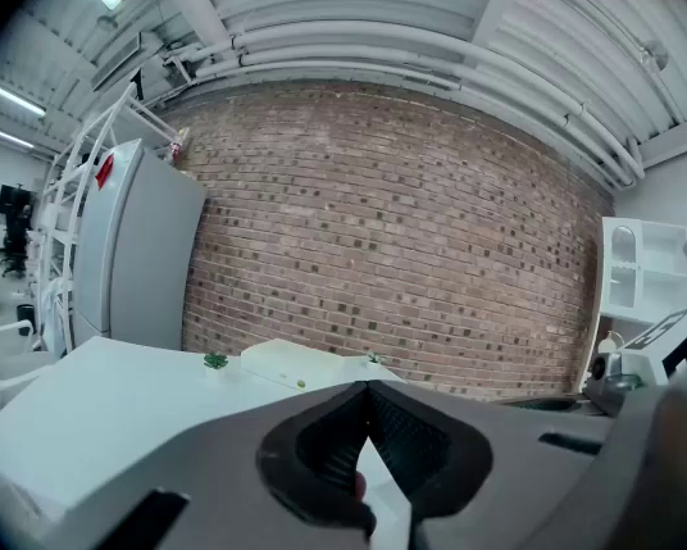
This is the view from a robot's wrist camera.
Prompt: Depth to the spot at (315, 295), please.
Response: 106.3cm, roughly.

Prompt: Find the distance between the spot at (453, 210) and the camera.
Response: Around 99.7cm.

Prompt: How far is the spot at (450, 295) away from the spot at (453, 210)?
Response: approx 49.3cm

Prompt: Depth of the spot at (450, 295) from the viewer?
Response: Depth: 97.8cm.

